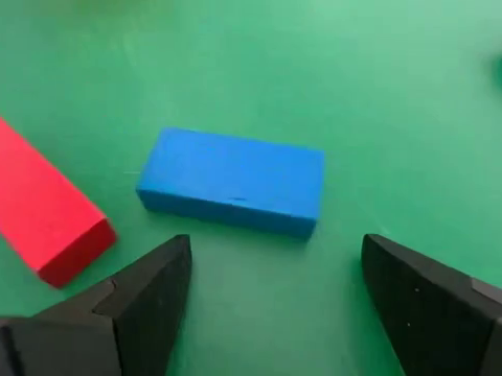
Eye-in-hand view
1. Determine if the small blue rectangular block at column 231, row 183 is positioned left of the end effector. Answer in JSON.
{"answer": true}
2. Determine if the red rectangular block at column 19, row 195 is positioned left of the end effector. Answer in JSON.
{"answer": true}
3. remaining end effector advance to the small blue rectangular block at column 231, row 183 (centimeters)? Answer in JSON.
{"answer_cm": 0.9}
